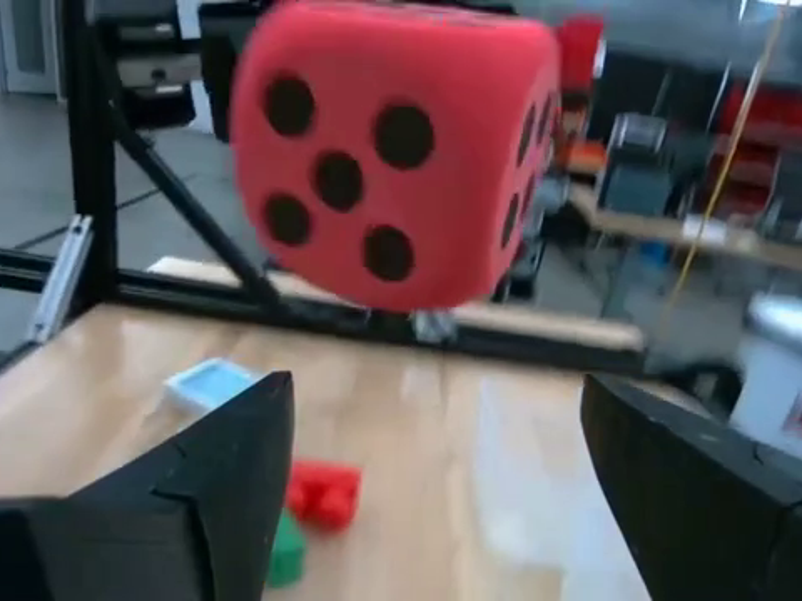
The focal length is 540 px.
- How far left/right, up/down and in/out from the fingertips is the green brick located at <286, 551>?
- Left 0.077 meters, down 0.207 meters, forward 0.163 meters
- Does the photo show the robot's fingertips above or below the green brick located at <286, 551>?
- Above
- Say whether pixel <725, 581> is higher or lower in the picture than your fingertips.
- Lower
